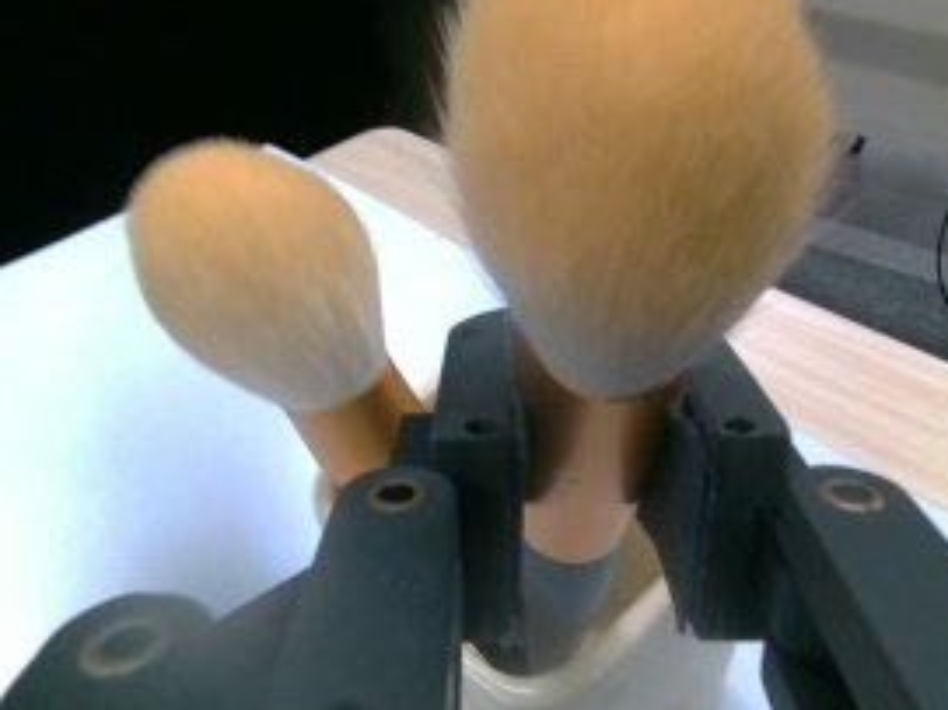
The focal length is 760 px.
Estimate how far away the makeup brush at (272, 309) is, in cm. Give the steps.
Physical span ≈ 3.8 cm
Edges: (217, 372), (354, 218)
Span in pixels = √((354 - 217)² + (372 - 218)²) = 206 px
Distance from the camera = focal length × physical span / span in pixels = 760 × 3.8 / 206 = 14.0 cm
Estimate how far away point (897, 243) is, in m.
1.456
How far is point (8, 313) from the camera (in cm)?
41.9
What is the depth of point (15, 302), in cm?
42.6
